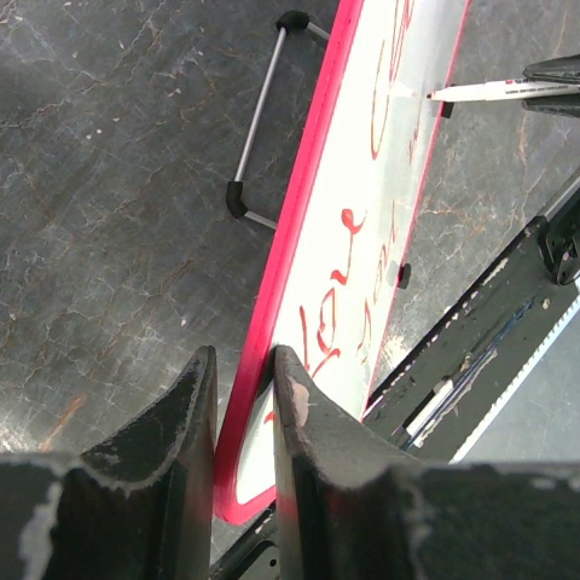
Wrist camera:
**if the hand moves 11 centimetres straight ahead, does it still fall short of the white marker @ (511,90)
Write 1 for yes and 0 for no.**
1

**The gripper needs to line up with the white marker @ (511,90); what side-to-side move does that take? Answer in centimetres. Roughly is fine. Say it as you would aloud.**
right: fifteen centimetres

